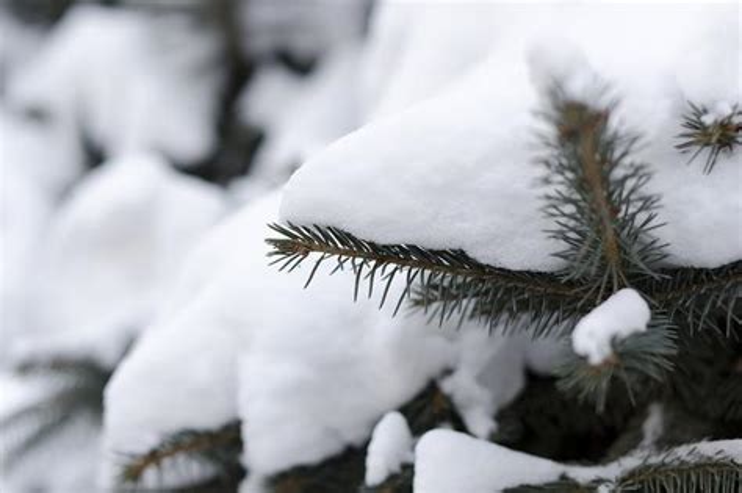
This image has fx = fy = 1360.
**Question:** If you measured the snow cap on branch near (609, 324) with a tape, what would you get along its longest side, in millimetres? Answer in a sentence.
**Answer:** The span of the snow cap on branch near (609, 324) along its longest direction is 32 mm.

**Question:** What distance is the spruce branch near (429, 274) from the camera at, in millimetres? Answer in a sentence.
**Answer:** Seen from the camera, the spruce branch near (429, 274) lies at a depth of 587 mm.

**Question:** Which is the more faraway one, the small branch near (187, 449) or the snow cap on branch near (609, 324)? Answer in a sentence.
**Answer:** Of the small branch near (187, 449) and the snow cap on branch near (609, 324), the one farther from the camera is the small branch.

